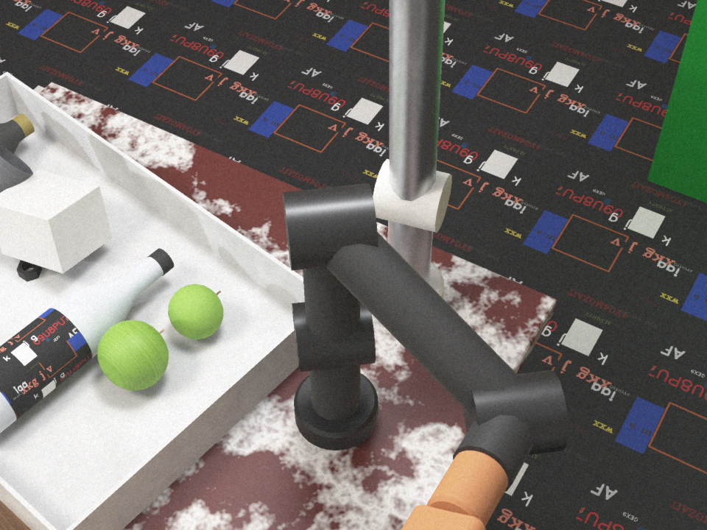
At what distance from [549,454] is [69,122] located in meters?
0.987

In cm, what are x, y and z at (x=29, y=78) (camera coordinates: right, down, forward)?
(-73.9, -42.6, 257.2)

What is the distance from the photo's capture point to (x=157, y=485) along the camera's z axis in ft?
3.971

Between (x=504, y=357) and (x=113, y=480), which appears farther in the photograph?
(x=504, y=357)

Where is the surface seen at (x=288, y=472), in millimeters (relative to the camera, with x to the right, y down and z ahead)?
(-72, 228, 1244)

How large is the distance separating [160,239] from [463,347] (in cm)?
59.2

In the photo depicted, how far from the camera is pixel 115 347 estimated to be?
49.39 inches

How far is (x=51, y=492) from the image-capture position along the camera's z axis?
122.6cm

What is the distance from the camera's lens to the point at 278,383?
1.312 m

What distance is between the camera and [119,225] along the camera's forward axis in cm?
147.0

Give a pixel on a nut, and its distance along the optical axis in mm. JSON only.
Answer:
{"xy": [28, 274], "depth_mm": 1402}

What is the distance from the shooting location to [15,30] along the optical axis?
105.53 inches

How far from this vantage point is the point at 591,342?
2092 mm

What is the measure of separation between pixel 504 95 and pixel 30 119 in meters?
1.236

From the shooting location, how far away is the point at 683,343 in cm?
208.9

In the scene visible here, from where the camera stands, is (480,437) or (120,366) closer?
(480,437)

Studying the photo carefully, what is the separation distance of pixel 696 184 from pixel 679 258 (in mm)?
174

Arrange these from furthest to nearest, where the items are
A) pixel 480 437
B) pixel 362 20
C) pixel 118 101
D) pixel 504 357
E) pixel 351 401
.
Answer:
pixel 362 20, pixel 118 101, pixel 504 357, pixel 351 401, pixel 480 437
